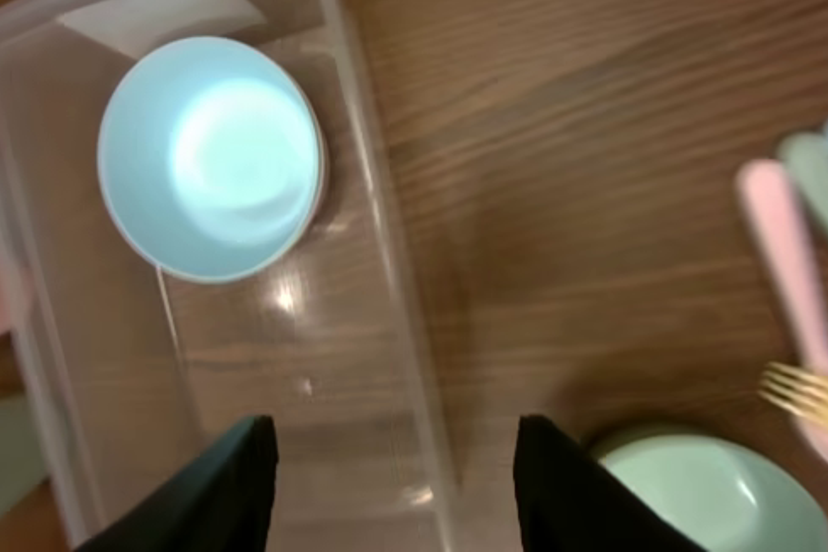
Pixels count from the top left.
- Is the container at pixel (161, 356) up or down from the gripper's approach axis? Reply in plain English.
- It's down.
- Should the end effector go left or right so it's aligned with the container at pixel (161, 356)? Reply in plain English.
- Should be left.
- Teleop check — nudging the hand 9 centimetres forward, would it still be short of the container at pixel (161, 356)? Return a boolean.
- True
